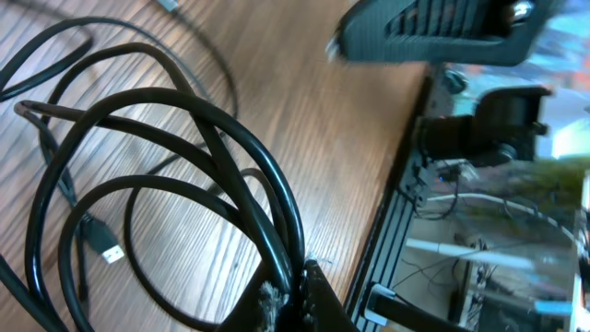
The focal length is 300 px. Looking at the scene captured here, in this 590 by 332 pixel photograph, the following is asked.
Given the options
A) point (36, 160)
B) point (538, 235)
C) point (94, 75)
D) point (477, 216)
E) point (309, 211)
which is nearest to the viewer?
point (36, 160)

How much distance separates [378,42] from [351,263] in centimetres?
34.8

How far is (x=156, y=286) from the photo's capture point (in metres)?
0.27

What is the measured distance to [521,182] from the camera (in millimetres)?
1259

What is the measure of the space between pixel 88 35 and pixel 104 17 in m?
0.02

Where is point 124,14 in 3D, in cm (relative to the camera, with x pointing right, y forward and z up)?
(-14.7, 25.5, 13.1)

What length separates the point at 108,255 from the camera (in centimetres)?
24.5

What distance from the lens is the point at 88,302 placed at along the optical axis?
23.7 cm

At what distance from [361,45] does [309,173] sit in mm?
267

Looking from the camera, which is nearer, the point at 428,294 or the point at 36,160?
the point at 36,160

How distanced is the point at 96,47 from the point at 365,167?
33.1cm

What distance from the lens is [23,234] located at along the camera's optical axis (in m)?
0.22

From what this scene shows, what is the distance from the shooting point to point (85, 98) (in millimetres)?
238

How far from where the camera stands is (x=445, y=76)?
50.6 centimetres

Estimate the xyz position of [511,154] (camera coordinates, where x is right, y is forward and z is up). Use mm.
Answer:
(246, 338, 14)

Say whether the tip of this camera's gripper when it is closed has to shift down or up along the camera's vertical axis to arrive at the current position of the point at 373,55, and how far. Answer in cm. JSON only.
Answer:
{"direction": "up", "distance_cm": 7.3}

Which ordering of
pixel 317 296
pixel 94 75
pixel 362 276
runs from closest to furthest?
pixel 317 296 → pixel 94 75 → pixel 362 276

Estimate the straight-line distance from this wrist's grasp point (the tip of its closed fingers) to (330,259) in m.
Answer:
0.30

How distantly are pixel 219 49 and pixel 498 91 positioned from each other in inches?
12.90

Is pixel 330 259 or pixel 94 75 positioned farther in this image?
pixel 330 259

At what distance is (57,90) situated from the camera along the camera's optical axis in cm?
22.8

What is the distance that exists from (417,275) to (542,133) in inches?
73.70

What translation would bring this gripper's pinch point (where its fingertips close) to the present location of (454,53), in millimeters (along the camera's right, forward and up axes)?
(62, 19, 77)

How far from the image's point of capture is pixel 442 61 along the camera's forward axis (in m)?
0.12

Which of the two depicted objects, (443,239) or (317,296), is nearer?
(317,296)

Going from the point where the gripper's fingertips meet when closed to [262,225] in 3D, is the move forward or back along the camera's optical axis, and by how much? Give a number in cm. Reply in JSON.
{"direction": "back", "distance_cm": 1.7}

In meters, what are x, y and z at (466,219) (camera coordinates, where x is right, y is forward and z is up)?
(1.140, 1.993, -0.349)
